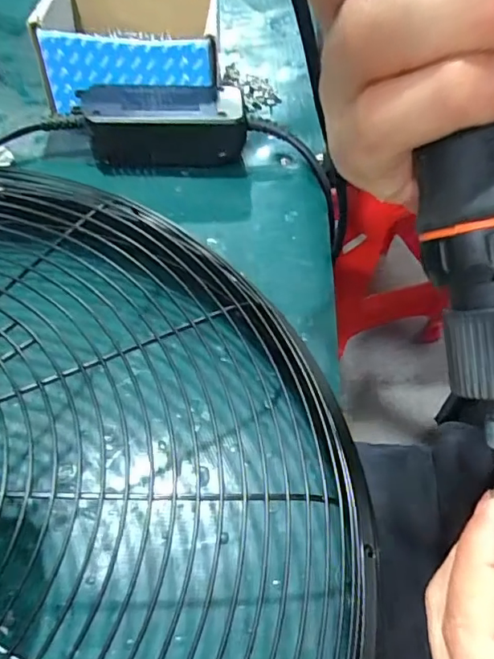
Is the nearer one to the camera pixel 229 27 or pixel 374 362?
pixel 229 27

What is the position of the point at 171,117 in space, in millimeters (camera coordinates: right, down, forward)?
(-54, -149, 390)

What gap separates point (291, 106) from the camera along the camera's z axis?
48.0cm

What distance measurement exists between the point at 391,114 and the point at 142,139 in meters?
0.299

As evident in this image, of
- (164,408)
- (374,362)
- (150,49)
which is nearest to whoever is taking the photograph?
(164,408)

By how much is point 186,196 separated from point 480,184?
0.959 ft

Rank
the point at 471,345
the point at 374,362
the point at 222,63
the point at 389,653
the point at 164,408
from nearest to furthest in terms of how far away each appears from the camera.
the point at 471,345, the point at 164,408, the point at 389,653, the point at 222,63, the point at 374,362

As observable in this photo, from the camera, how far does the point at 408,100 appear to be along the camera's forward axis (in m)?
0.130

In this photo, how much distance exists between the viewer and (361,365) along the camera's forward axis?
48.78 inches

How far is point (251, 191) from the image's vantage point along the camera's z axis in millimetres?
405

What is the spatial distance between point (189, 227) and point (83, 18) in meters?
0.245

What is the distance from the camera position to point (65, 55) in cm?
40.5

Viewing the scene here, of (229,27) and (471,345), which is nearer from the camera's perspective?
(471,345)

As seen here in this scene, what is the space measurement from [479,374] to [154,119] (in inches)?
12.62

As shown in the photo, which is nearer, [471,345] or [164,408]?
[471,345]

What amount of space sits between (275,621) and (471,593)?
110mm

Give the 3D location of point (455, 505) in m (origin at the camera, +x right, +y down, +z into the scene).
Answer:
(0.165, 0.140, 0.388)

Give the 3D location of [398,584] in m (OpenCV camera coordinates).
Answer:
(0.118, 0.198, 0.374)

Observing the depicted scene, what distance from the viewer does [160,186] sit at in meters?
0.405

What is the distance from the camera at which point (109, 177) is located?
1.334ft

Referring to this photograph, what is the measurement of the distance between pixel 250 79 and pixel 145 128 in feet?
0.532

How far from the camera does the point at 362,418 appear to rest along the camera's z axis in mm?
1139

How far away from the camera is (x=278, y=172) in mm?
423
